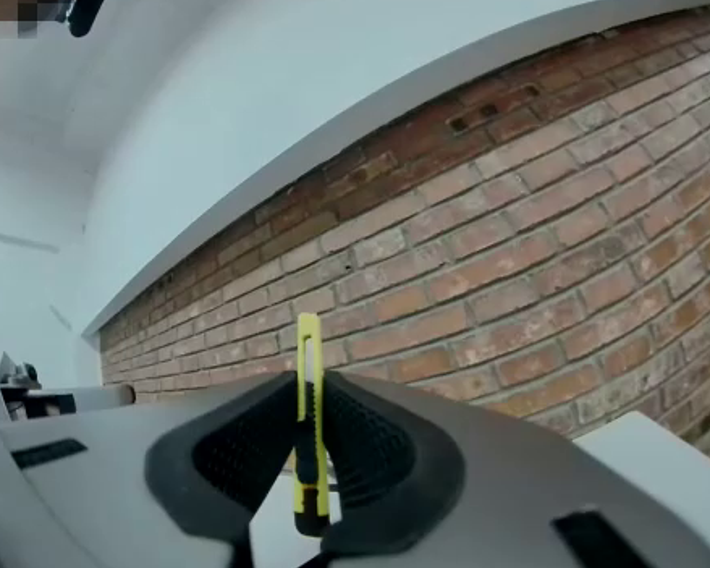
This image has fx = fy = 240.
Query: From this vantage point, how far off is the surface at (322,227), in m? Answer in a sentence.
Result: From the viewpoint of this photo, the surface at (322,227) is 0.550 m away.
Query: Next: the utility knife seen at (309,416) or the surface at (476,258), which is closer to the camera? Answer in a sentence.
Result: In this photo, of the utility knife seen at (309,416) and the surface at (476,258), the one closer to the camera is the utility knife seen at (309,416).
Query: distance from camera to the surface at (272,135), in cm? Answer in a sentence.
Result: Seen from the camera, the surface at (272,135) lies at a depth of 45.4 cm.
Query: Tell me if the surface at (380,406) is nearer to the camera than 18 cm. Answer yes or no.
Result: Yes
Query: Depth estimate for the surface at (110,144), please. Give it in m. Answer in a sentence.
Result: The camera is separated from the surface at (110,144) by 1.342 m.
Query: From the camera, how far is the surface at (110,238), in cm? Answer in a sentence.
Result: The surface at (110,238) lies at roughly 87.9 cm from the camera.
